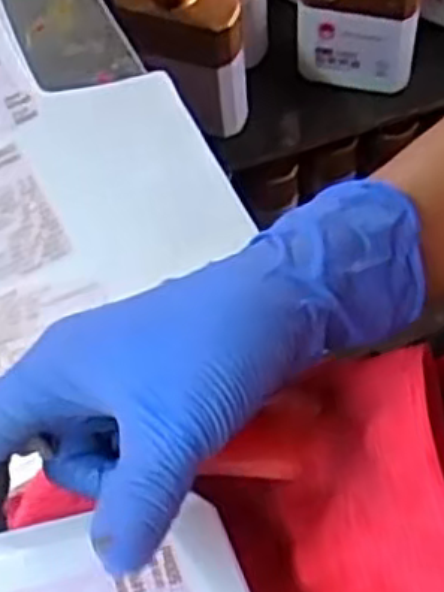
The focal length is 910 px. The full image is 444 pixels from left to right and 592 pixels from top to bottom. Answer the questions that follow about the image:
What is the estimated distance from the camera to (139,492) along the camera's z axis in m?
0.241

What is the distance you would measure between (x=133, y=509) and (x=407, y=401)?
116mm

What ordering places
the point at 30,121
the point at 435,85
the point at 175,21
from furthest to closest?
the point at 435,85 > the point at 175,21 > the point at 30,121

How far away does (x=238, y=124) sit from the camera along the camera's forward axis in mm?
897

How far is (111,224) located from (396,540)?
0.737ft

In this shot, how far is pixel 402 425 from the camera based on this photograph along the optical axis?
307 millimetres

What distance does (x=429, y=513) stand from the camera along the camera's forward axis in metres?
0.297

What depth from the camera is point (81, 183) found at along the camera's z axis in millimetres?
466

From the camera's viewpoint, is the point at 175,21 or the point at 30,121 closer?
the point at 30,121

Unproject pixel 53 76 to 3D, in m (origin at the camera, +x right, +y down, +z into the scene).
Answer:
(-0.086, -0.111, 0.496)

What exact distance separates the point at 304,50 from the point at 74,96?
468mm

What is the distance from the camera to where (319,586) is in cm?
29.3

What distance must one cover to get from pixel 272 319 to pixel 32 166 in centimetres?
23.3

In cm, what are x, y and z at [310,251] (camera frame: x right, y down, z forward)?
(2.8, -1.4, 29.4)

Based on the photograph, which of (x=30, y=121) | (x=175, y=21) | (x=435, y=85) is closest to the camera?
(x=30, y=121)

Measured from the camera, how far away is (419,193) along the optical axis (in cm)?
33.9

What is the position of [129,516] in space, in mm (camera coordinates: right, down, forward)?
(-24, 57, 235)

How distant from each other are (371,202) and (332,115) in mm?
615

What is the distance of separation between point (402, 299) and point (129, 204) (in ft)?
0.585

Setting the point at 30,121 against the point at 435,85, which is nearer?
the point at 30,121

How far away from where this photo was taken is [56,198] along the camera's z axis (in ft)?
1.515

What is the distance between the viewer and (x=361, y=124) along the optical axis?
0.912 metres
